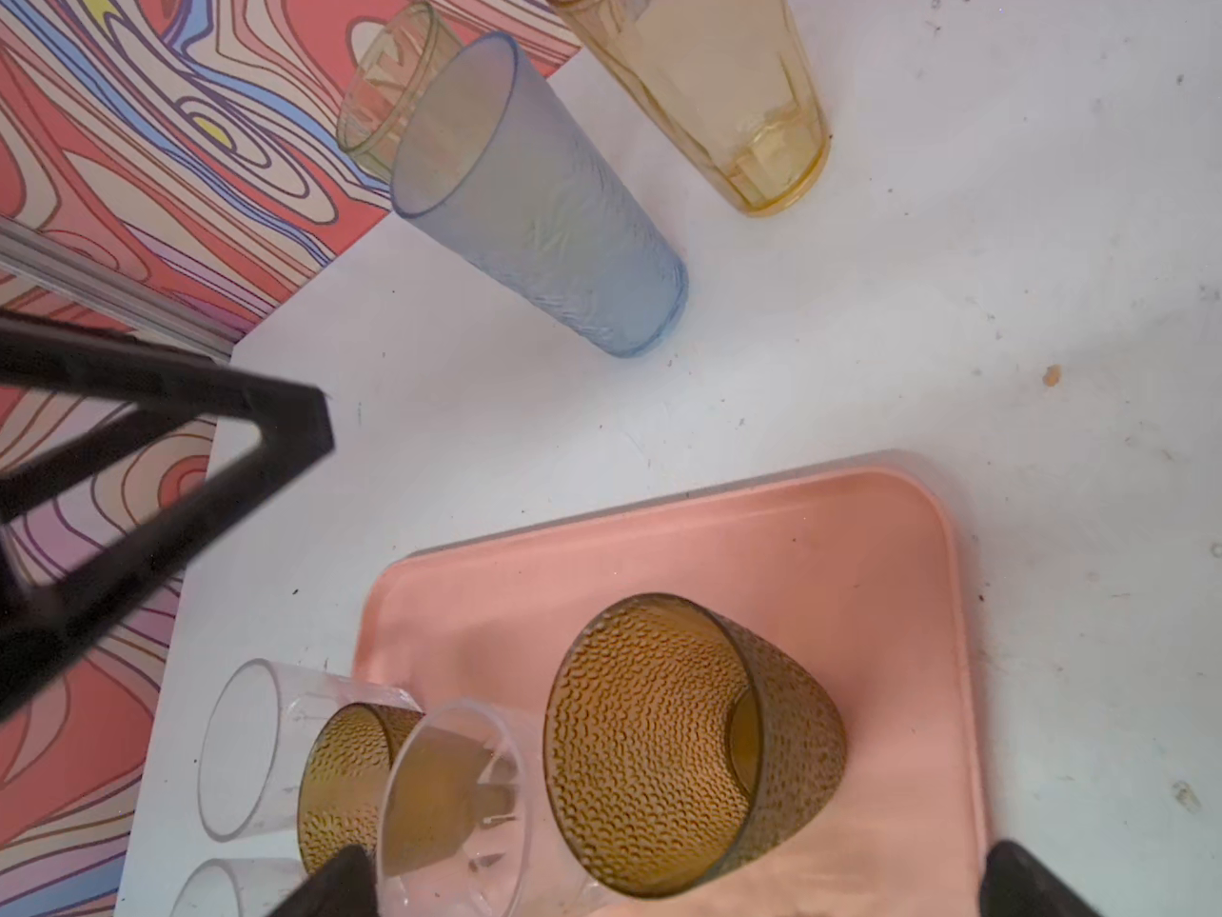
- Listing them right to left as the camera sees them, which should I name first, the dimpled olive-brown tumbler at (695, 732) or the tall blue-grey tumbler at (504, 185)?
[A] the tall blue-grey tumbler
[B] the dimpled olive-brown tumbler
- B
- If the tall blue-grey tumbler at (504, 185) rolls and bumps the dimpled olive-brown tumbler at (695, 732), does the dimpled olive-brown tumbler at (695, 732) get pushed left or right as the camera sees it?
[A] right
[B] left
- A
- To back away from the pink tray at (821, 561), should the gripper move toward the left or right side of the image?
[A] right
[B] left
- B
